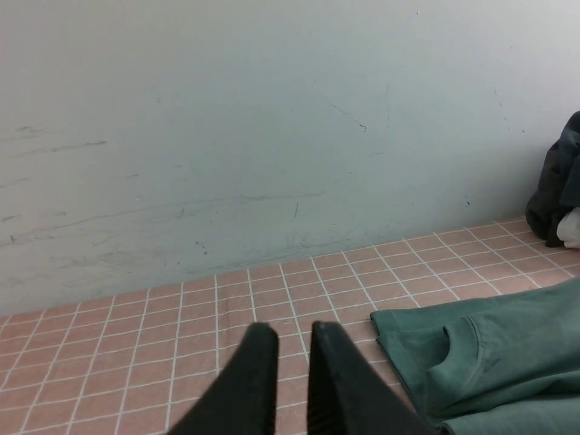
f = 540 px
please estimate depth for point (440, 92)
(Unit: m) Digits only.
0.742
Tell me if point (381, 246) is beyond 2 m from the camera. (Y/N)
N
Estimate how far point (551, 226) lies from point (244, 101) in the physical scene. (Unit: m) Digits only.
0.434
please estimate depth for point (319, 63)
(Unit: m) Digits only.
0.694
